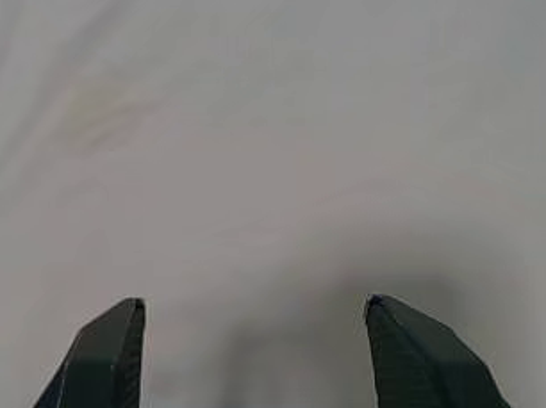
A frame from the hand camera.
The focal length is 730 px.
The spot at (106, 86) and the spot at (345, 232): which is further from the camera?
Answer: The spot at (106, 86)
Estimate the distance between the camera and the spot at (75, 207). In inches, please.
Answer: Roughly 8.8 inches
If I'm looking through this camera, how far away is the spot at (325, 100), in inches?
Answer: Roughly 8.5 inches
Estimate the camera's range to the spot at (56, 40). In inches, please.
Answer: Roughly 10.1 inches
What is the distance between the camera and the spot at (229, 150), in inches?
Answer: Roughly 8.6 inches
